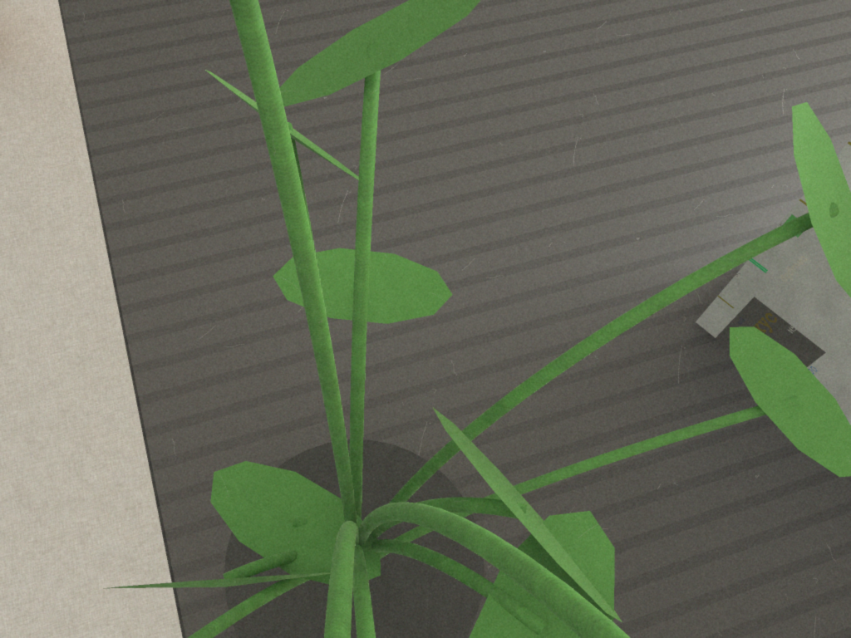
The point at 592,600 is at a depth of 8 in.
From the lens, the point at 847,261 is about 9 in away.
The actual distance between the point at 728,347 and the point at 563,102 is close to 8 in.
